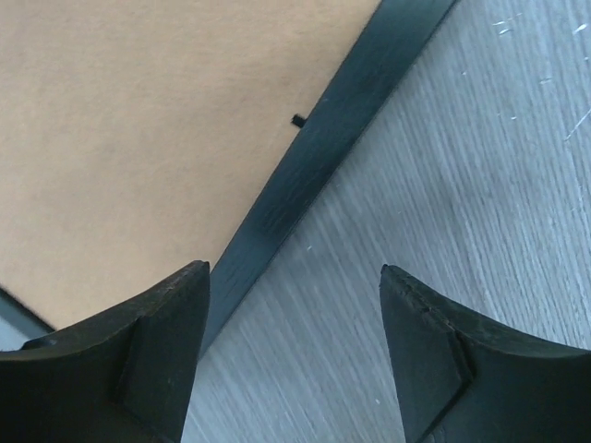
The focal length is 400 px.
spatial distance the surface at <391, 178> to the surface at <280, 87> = 6cm
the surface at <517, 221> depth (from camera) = 15cm
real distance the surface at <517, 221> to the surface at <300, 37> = 11cm
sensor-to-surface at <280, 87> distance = 14cm
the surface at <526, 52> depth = 13cm
